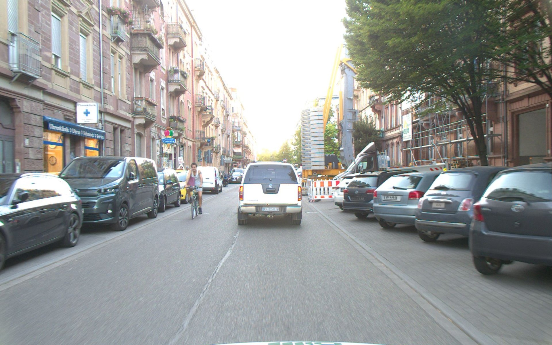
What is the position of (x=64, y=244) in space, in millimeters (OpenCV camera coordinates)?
(-4250, 1407, 9127)

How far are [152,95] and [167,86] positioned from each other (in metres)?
4.37

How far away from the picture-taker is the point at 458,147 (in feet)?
100

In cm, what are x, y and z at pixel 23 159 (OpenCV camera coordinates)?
(-801, -32, 1447)

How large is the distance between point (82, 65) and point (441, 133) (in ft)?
79.0

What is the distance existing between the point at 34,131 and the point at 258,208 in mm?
8098

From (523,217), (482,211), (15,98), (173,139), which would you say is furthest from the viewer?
(173,139)

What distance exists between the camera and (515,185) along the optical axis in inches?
242

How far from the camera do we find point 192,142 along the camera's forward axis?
4662 centimetres

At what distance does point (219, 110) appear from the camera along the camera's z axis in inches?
2808

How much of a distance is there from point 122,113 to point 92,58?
3.93 metres

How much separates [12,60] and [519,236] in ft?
48.1

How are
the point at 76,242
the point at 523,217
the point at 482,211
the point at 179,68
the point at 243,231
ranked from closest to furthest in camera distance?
the point at 523,217, the point at 482,211, the point at 76,242, the point at 243,231, the point at 179,68

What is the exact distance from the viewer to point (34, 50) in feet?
49.1

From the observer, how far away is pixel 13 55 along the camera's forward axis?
14405 mm

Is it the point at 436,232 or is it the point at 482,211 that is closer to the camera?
the point at 482,211

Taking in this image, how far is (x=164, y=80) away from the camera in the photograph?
34.4 m

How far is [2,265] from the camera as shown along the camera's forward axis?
6.61 meters

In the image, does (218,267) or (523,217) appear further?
(218,267)

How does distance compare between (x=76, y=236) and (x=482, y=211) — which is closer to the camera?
(x=482, y=211)

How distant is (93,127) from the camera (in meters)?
20.5

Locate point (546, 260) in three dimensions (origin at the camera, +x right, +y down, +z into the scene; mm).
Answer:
(3219, 1047, 5616)

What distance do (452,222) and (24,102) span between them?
12.9 m
